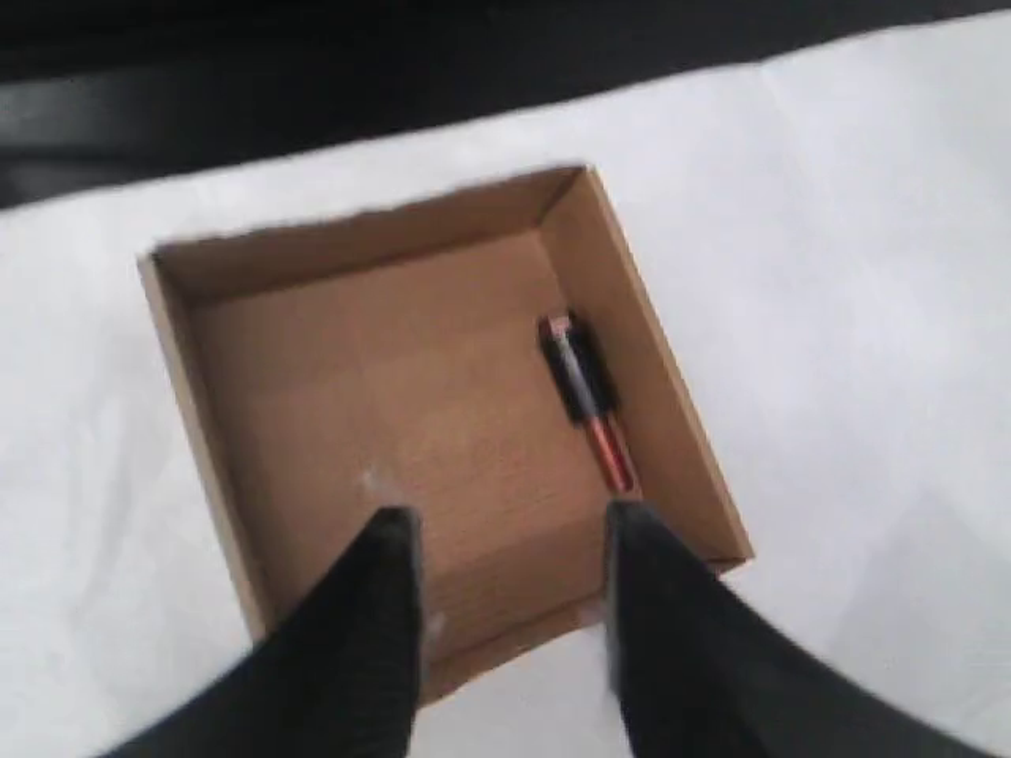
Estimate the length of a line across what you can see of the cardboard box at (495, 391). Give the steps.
Real size ≈ 14.7 cm
Edges: (212, 507), (658, 325)
Size in pixels = sqrt((658 - 212)^2 + (507 - 325)^2) = 482 px
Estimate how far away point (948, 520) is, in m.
0.33
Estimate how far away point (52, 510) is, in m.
0.24
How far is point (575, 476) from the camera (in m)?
0.29
